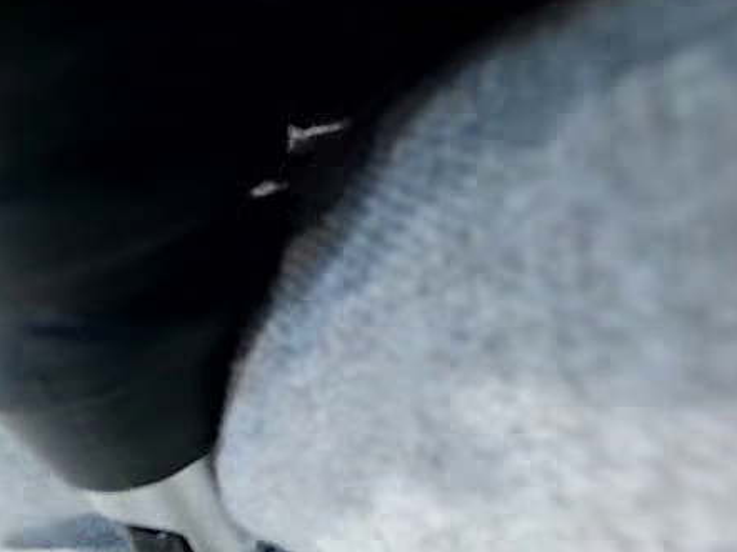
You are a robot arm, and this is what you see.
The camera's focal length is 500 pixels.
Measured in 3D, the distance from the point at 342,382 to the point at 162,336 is 25 mm.
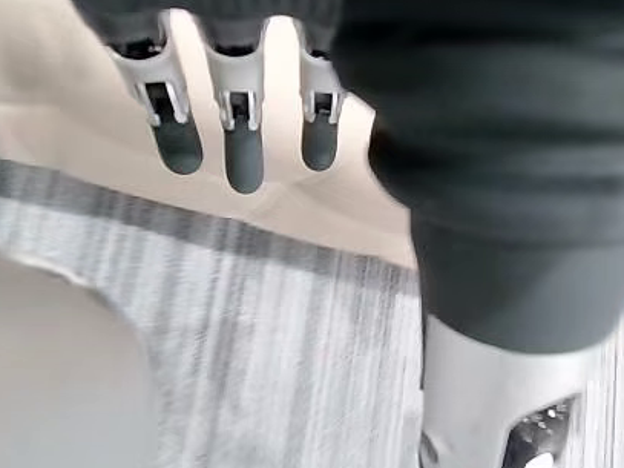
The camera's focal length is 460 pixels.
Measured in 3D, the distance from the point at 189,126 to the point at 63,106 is 198 mm.
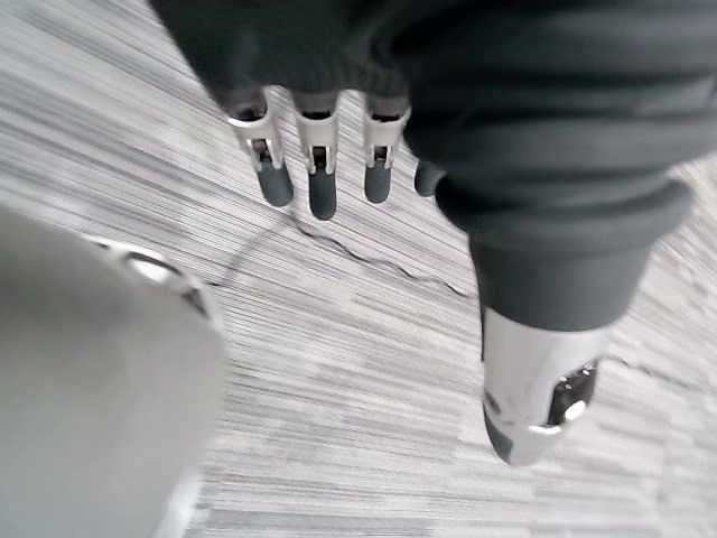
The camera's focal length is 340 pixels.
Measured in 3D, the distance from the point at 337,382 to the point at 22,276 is 564 mm.
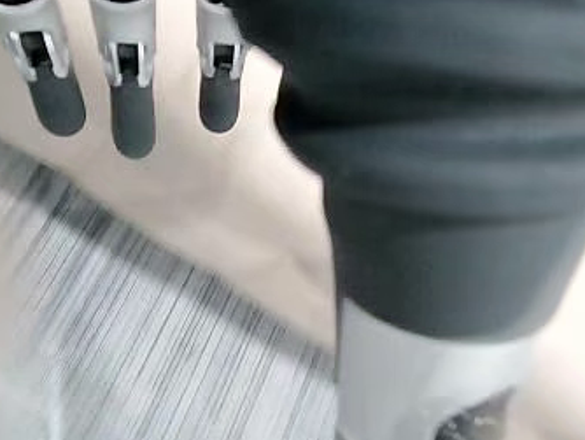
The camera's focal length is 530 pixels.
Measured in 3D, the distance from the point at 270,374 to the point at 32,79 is 580 mm.
